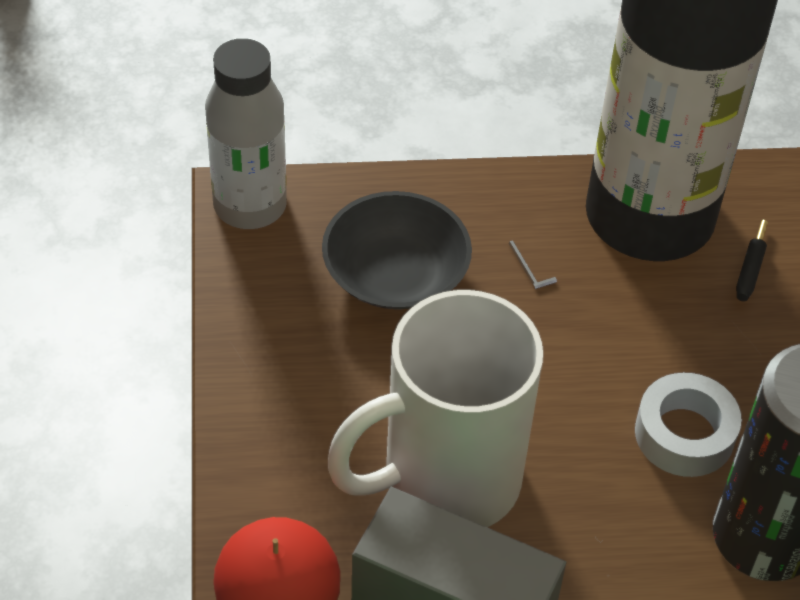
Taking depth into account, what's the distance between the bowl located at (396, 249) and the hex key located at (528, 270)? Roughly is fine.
7 cm
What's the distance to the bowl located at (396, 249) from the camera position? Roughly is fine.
96 cm
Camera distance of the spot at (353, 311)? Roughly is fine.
94 cm
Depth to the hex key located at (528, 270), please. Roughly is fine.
95 cm
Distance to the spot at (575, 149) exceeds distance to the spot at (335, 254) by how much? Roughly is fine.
111 cm
